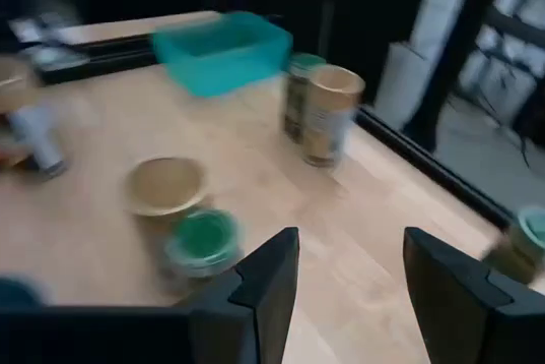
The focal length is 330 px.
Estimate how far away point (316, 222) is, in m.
0.364
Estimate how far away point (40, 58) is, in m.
0.462
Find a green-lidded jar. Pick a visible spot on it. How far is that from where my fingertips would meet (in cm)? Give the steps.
Where the fingertips would meet: pixel (351, 239), depth ≈ 10.9 cm
Green-lidded jar: pixel (304, 62), depth ≈ 39.7 cm
Forward = object depth - fingertip depth = 39.7 - 10.9 = 28.8 cm
Right of the fingertips ≈ -2.8 cm
Down from the fingertips ≈ -16.3 cm
Distance = sqrt(forward^2 + right^2 + down^2) = sqrt(28.8^2 + (-2.8)^2 + (-16.3)^2) = 33.2 cm
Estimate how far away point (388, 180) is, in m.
0.428
